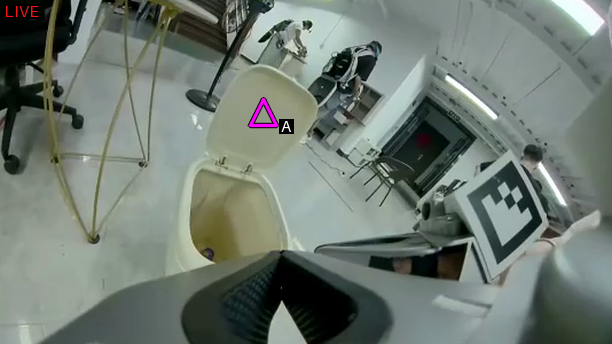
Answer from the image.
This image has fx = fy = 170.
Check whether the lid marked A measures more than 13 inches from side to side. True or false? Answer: false
